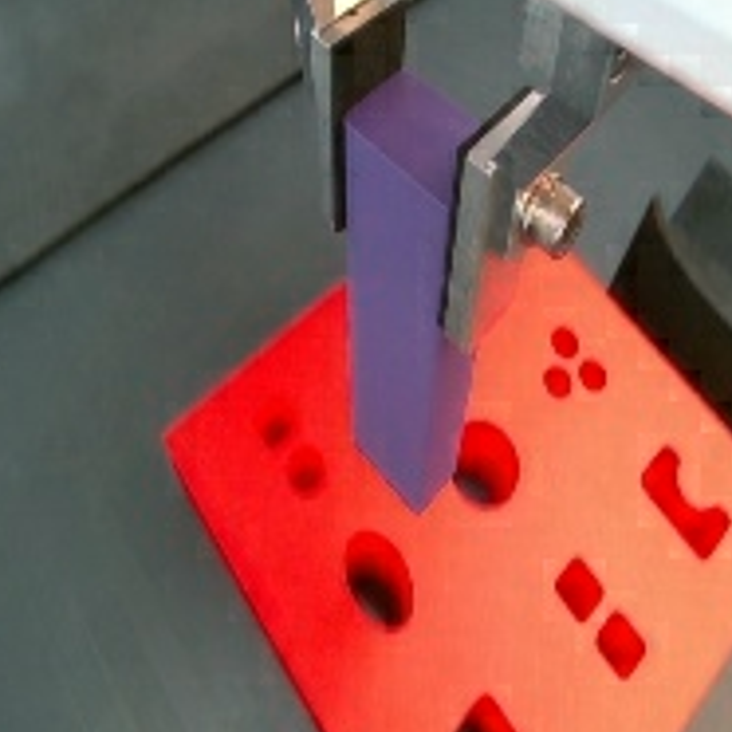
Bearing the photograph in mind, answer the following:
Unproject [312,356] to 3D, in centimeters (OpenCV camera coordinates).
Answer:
(-2.8, -0.4, 32.4)

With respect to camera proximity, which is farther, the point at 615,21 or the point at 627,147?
the point at 627,147

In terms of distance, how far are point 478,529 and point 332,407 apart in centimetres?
8.5

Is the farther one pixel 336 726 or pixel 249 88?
pixel 249 88

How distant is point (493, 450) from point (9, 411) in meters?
0.277

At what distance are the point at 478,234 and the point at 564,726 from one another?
204mm

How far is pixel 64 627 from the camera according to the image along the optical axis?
313 millimetres

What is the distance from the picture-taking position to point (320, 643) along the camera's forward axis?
0.268 meters

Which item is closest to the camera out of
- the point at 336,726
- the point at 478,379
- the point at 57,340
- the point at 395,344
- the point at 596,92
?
the point at 596,92

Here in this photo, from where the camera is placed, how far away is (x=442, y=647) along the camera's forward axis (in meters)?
0.270

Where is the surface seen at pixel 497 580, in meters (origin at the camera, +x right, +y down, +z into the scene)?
(0.061, 0.074, 0.283)

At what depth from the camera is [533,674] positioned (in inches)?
10.52

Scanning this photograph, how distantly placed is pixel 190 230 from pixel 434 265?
310 millimetres

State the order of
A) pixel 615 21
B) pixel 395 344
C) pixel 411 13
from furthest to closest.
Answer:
pixel 411 13 > pixel 395 344 > pixel 615 21

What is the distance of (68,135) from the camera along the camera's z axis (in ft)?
1.296

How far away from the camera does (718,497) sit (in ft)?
0.997

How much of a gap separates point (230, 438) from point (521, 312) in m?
0.164

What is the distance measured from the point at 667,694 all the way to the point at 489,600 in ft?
0.270

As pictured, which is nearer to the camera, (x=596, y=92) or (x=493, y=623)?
(x=596, y=92)

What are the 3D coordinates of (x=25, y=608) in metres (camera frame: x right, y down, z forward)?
(-0.175, 0.094, 0.316)

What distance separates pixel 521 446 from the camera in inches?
12.17

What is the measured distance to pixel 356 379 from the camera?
0.197m

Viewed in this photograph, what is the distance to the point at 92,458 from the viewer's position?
0.349 m
